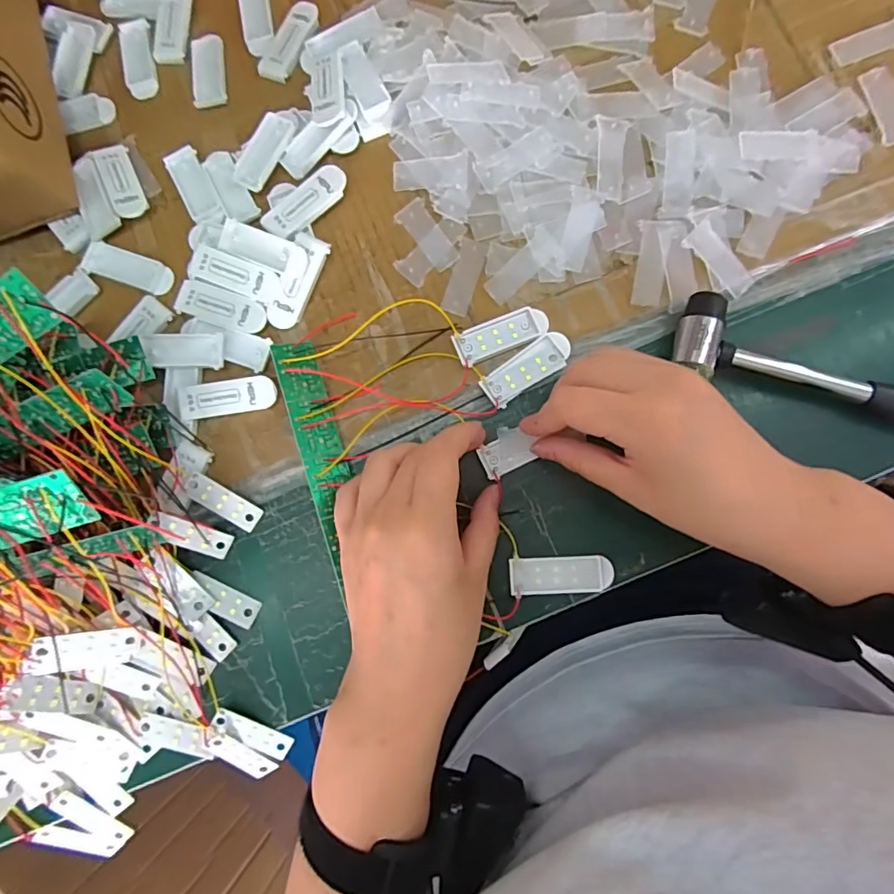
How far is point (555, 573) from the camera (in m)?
0.285
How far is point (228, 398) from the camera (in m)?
0.303
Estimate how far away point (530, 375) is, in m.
0.298
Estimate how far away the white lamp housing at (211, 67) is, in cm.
33.8
